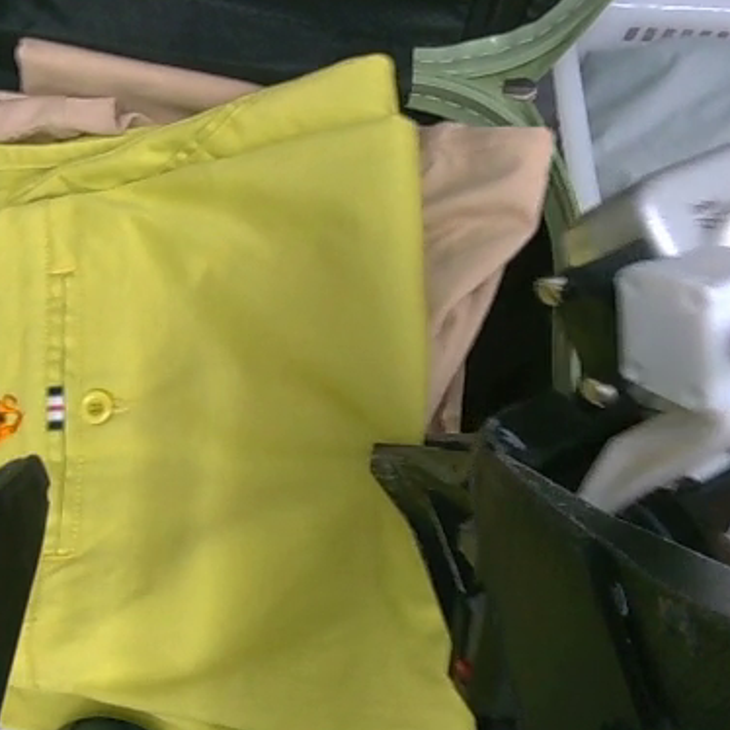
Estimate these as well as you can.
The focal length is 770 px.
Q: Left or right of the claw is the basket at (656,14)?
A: Right.
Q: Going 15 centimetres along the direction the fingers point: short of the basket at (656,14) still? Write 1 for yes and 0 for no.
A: 1
